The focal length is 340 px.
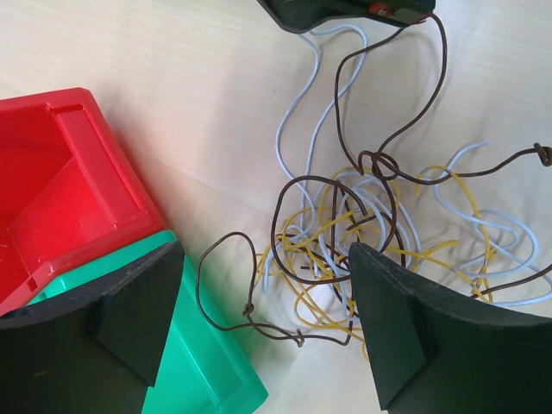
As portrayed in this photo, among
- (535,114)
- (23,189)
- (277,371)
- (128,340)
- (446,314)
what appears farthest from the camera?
(23,189)

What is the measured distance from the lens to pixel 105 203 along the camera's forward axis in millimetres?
209

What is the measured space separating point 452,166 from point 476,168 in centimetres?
1.2

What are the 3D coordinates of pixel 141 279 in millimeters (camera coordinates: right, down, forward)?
(-43, 21, 105)

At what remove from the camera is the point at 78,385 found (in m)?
0.073

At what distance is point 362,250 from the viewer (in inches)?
5.12

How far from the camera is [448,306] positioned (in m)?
0.076

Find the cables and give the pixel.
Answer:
(345, 220)

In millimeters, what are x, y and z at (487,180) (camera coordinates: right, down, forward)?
(111, -17, 177)

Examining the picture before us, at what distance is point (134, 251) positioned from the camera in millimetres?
200

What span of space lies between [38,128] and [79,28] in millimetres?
97

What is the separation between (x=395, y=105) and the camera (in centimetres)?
19.1

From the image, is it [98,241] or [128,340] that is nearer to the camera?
[128,340]

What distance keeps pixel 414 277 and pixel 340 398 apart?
14.8cm

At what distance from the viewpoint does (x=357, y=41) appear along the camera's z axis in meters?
0.197

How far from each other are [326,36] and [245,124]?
73 millimetres

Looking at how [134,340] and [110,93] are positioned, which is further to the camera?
[110,93]

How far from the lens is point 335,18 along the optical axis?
0.503ft
